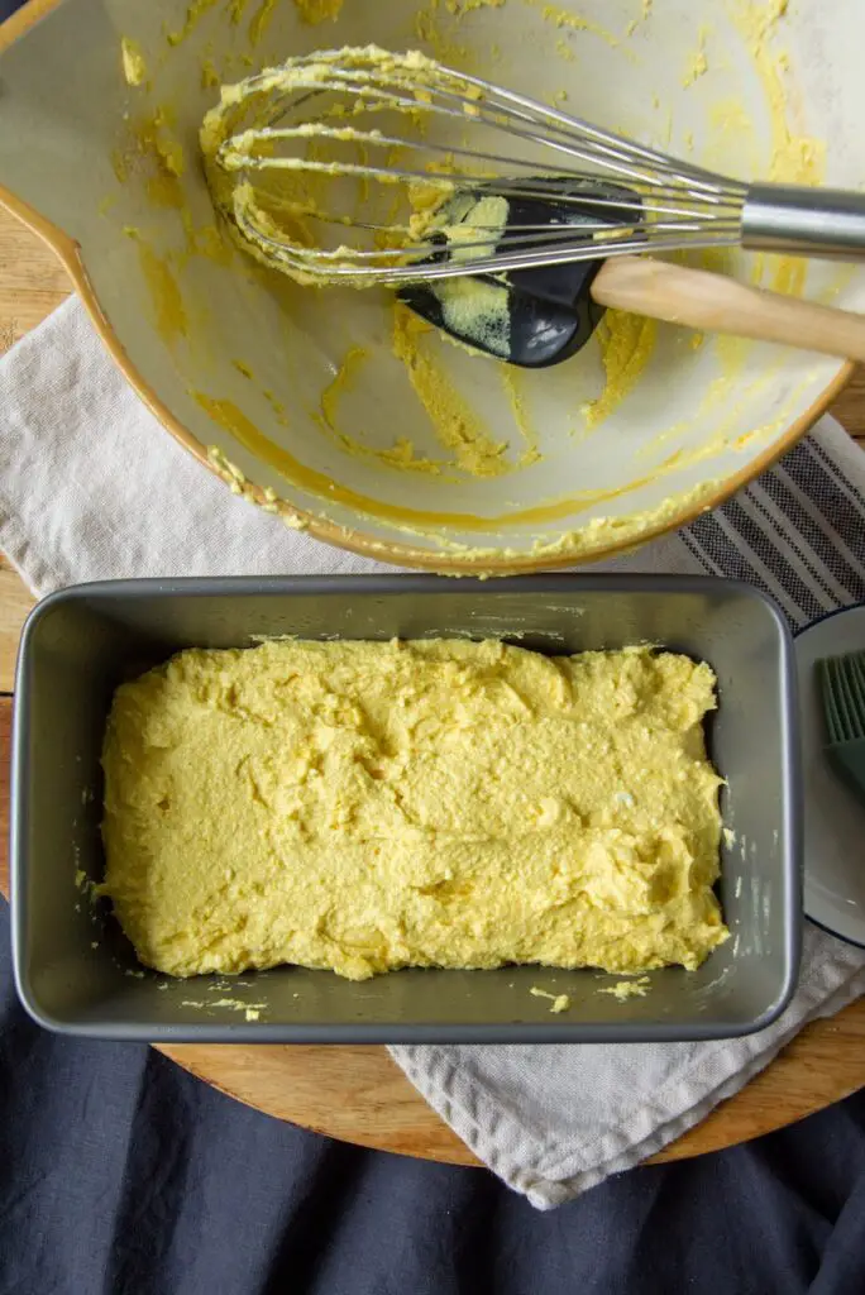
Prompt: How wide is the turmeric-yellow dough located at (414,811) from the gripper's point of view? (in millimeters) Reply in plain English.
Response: To grasp the turmeric-yellow dough located at (414,811), the gripper must open about 106mm.

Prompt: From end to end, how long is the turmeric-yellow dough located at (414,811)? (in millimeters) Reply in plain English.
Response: The span of the turmeric-yellow dough located at (414,811) along its longest direction is 204mm.

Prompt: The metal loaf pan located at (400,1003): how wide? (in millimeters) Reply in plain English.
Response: From the image, the width of the metal loaf pan located at (400,1003) is estimated at 150mm.

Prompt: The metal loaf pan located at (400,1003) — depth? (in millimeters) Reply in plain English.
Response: The camera is separated from the metal loaf pan located at (400,1003) by 545mm.

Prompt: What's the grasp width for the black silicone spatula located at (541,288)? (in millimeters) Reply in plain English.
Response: The span of the black silicone spatula located at (541,288) from edge to edge is 60mm.

